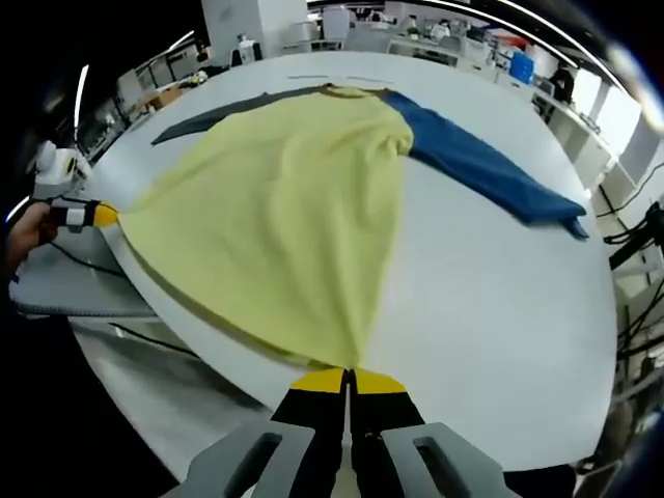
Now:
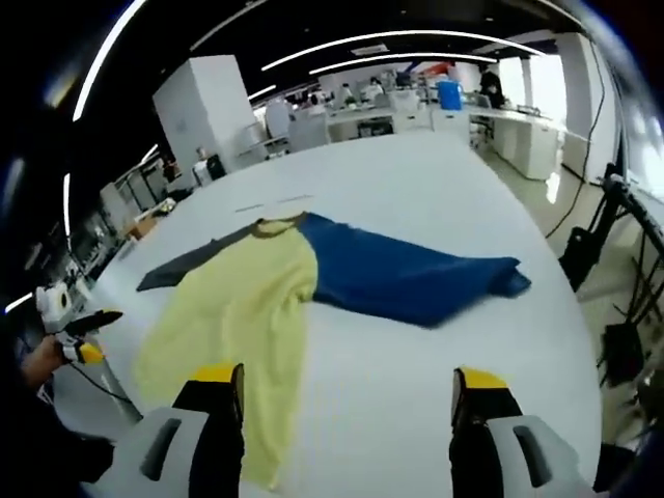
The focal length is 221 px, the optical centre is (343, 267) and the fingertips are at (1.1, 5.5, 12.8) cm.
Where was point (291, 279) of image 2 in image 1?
[377, 132]
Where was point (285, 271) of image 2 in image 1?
[368, 125]
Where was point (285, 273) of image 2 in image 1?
[368, 127]
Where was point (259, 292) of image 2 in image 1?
[332, 138]
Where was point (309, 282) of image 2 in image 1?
[404, 138]
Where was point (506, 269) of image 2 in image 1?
[575, 212]
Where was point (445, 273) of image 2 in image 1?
[527, 186]
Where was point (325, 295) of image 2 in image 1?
[424, 154]
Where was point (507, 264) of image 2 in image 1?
[575, 210]
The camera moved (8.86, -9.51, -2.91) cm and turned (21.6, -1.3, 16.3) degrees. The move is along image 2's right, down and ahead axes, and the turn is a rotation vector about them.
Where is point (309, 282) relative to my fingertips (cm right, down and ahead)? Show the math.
Match in image 1: (404, 138)
Lens distortion: large, but it mostly cancels out here
Corrected for the turn = (404, 138) rotated by (-21.6, 1.3, -16.3) degrees = (378, 222)
Shift in x = 378 - 309 = 69 px
Pixels from centre = 378 - 343 = 35 px
Depth = (focal length · move right - pixels from centre · move ahead) / shift = (221 · 8.86 - 35 · (-2.91)) / 69 = (1958.06 - (-101.85)) / 69 = 2059.91 / 69 = 29.9 cm
Right of the camera = (x - centre x) · depth / focal length = (309 - 343) · 29.9 / 221 = -4.6 cm
Down from the camera = (y - centre y) · depth / focal length = (282 - 267) · 29.9 / 221 = 2.0 cm
From the fingertips = (right, down, depth) - fingertips = (-4.6, 2.0, 29.9) - (1.1, 5.5, 12.8) = (-5.7, -3.5, 17.1) cm
Is that point where the fingertips would close? no
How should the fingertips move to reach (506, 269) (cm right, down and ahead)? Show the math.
Match in image 1: (575, 212)
Lens distortion: too large to triangulate
Depth by eye ≈ 21.9 cm
Right of the camera ≈ 20.1 cm
Down from the camera ≈ 0.3 cm
From the fingertips = (right, down, depth) - fingertips = (20.1, 0.3, 21.9) - (1.1, 5.5, 12.8) = (19.0, -5.2, 9.1) cm
Is that point where the fingertips would close? no
